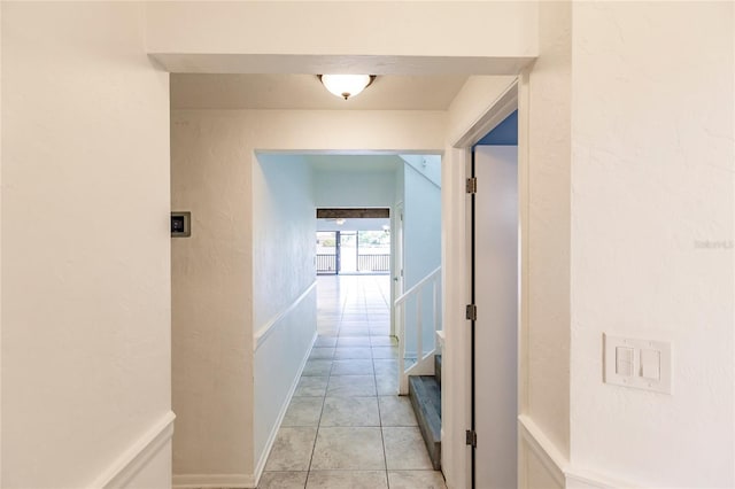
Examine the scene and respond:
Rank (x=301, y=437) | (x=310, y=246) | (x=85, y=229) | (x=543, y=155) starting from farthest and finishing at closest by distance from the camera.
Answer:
(x=310, y=246)
(x=301, y=437)
(x=543, y=155)
(x=85, y=229)

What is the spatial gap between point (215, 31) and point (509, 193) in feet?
5.23

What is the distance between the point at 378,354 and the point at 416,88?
11.8 feet

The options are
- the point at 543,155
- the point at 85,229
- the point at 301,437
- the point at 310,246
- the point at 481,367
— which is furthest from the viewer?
the point at 310,246

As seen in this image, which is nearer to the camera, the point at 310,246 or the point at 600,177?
the point at 600,177

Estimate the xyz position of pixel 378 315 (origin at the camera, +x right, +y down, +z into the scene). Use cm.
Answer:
(22, 143, 718)

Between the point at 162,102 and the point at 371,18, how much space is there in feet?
2.29

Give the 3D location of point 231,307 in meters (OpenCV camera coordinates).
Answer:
(-0.82, 0.38, 2.13)

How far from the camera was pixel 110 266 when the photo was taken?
0.88 m

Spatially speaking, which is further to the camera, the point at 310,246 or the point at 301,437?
the point at 310,246

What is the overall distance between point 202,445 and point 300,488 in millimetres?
648

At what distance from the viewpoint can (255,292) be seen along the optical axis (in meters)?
2.19

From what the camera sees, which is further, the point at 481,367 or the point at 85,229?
the point at 481,367

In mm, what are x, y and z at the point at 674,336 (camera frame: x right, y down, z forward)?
(721, 217, 833)

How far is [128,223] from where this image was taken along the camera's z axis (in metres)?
0.95

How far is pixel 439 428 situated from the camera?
2.45 metres

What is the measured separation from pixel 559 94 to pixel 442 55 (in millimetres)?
349

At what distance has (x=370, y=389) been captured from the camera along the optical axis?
11.6ft

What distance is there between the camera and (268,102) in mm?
2004

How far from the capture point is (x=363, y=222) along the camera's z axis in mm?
13062

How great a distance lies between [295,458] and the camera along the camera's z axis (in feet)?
8.02

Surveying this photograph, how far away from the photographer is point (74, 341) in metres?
0.77

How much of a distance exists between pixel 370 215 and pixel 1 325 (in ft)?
24.2
